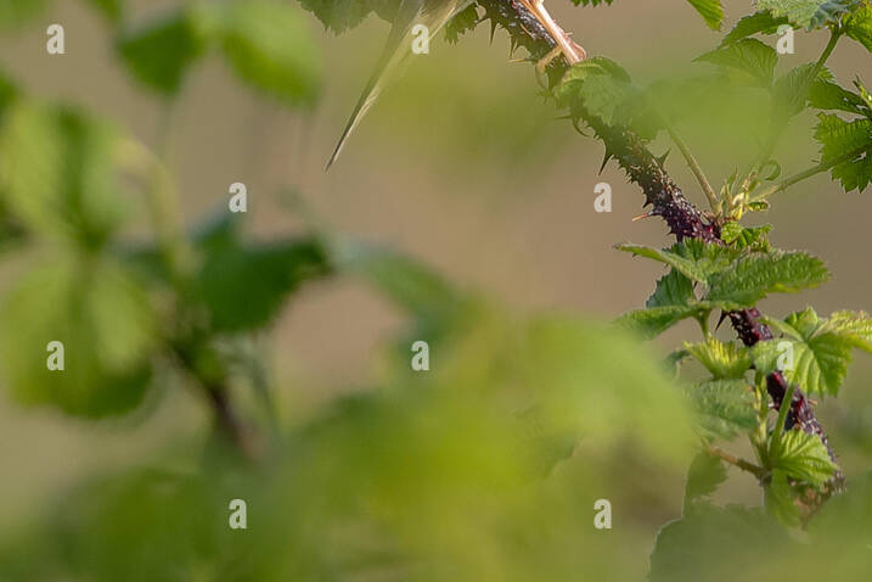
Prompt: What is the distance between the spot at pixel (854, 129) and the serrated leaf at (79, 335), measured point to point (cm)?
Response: Around 23.0 centimetres, point to point.

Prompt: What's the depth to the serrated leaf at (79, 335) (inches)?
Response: About 16.5 inches from the camera.

